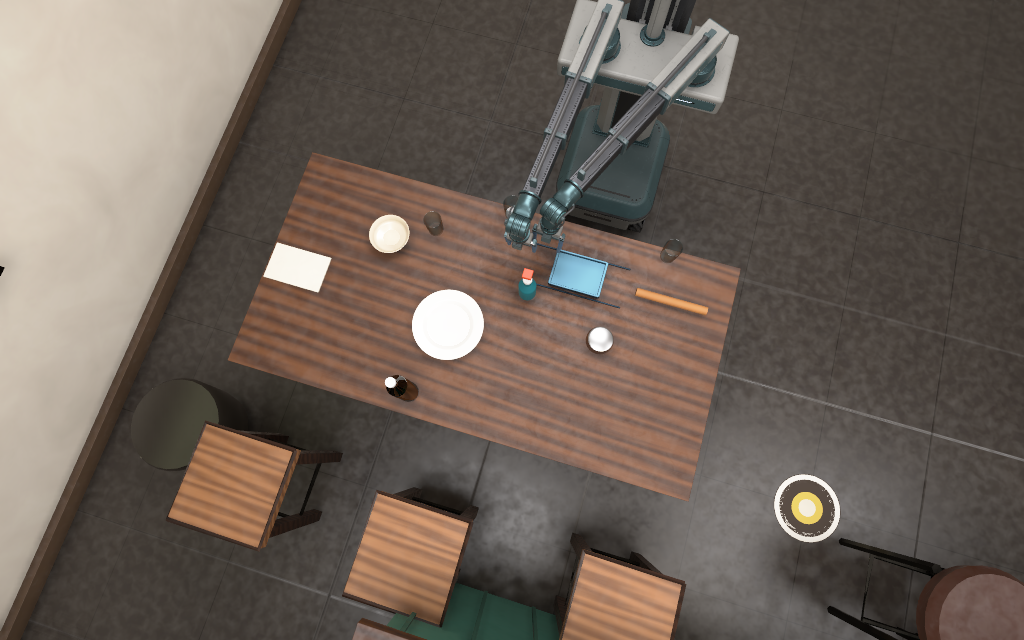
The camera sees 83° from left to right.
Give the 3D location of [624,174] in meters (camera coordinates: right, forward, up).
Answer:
(0.542, 2.785, 0.701)

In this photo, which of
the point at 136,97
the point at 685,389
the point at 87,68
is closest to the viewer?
the point at 685,389

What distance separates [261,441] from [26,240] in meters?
1.153

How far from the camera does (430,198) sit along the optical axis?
2216 millimetres

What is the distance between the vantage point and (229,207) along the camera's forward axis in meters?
3.069

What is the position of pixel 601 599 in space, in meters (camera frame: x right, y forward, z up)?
(0.310, 2.003, -0.968)

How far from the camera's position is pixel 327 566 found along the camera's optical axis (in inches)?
104.93

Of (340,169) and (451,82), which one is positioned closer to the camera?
(340,169)

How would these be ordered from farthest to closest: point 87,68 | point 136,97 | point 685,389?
point 136,97 → point 87,68 → point 685,389

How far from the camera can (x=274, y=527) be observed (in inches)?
86.47

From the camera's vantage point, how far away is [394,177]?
2.238 metres

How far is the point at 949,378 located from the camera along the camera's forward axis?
2.798 meters

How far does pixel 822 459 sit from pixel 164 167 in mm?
3393

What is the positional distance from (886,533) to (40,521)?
12.573 feet

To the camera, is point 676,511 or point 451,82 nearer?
point 676,511

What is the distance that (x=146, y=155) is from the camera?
2597 mm

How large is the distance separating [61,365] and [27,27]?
4.334 ft

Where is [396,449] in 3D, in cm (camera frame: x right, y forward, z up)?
(-55.4, 277.5, -62.2)

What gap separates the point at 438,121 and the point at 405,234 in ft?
4.095

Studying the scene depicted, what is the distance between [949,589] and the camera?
193.9cm

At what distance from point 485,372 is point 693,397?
2.420 feet

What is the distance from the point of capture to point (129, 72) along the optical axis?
2385mm

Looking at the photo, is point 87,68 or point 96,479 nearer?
point 87,68
